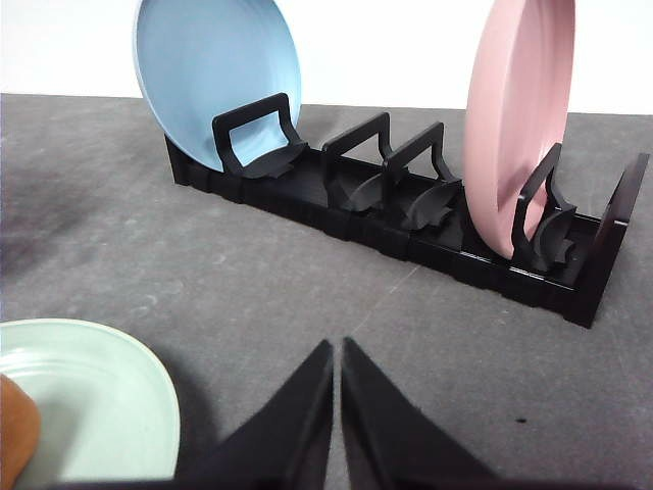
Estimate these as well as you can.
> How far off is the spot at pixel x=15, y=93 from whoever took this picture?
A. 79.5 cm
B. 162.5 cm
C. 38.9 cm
A
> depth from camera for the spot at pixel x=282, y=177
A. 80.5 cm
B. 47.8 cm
B
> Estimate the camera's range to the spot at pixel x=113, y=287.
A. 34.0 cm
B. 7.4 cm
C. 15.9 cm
A
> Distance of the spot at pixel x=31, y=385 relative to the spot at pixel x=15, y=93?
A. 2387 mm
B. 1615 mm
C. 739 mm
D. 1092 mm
C
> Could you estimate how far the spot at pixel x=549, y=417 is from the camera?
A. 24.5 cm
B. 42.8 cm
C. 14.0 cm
A
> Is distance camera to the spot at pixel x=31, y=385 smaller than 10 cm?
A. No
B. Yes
A
